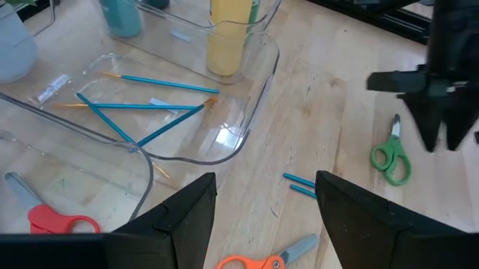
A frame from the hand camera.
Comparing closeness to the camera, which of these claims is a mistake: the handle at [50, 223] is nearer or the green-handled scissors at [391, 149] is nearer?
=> the green-handled scissors is nearer
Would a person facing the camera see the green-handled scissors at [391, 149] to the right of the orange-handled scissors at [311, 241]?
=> no
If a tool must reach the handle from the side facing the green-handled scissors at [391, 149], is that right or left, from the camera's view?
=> right
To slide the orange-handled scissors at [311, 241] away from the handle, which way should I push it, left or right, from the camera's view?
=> right
